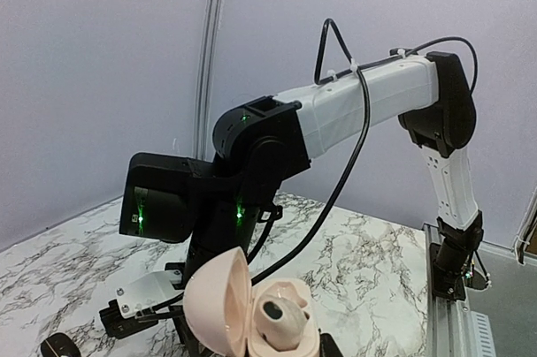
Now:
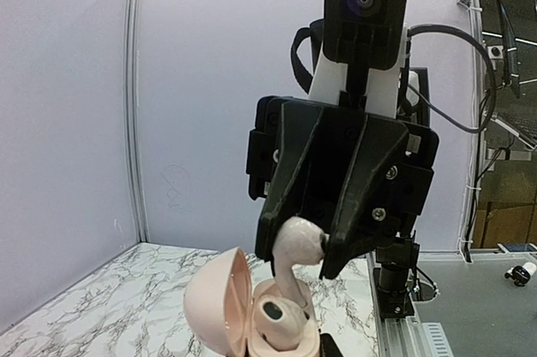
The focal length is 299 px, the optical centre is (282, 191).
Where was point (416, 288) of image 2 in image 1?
[469, 274]
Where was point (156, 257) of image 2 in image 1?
hidden
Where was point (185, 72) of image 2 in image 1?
[275, 3]
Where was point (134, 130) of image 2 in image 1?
[211, 53]
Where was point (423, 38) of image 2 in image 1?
[527, 22]
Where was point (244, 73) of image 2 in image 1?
[338, 15]
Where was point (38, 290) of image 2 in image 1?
[81, 196]
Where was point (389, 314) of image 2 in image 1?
[441, 293]
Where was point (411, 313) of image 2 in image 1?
[462, 298]
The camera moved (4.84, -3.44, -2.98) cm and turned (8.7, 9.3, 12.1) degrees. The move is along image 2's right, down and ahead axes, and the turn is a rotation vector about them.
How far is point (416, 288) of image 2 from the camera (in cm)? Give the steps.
Match in image 1: (469, 274)
Lens distortion: too large to triangulate
Depth by eye: about 59.9 cm
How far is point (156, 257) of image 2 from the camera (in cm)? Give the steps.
Match in image 1: hidden, so can't triangulate
Depth by eye: about 78.9 cm
